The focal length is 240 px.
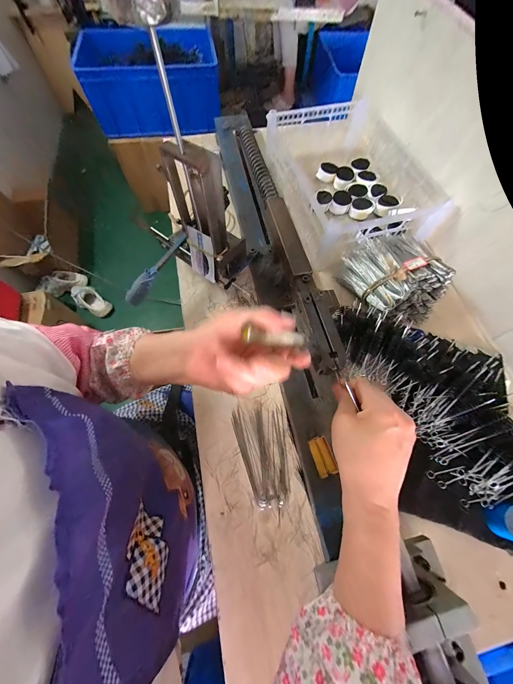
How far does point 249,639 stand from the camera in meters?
0.31

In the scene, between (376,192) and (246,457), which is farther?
(376,192)

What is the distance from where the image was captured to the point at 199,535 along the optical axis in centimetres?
35.0

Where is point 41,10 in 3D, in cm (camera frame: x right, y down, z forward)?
(-129.9, -200.6, 143.3)

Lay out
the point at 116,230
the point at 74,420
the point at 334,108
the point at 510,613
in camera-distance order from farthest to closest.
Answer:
the point at 116,230 → the point at 334,108 → the point at 510,613 → the point at 74,420

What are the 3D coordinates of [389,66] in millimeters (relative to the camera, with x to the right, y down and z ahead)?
(293, -606, 520)

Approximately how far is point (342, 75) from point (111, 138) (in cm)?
139.9

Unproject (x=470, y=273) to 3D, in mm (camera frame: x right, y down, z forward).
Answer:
(456, -147, 505)

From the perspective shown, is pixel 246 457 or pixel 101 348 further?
pixel 246 457

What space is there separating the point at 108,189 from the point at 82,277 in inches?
20.04

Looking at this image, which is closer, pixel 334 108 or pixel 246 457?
pixel 246 457

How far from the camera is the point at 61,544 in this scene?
0.14 metres

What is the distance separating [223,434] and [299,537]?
0.19 metres

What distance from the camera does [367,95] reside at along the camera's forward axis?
0.58 meters

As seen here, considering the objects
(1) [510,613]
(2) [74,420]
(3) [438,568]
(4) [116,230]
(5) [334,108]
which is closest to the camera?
(2) [74,420]

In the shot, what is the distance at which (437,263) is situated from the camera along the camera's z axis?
1.428 ft

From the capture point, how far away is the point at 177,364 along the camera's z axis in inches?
9.87

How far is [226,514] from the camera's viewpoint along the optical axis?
0.37 metres

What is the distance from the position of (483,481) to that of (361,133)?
809mm

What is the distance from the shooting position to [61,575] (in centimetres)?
13.8

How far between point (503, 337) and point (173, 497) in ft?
2.05

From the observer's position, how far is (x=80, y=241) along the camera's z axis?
4.279ft

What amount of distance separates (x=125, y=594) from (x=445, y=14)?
0.95 metres
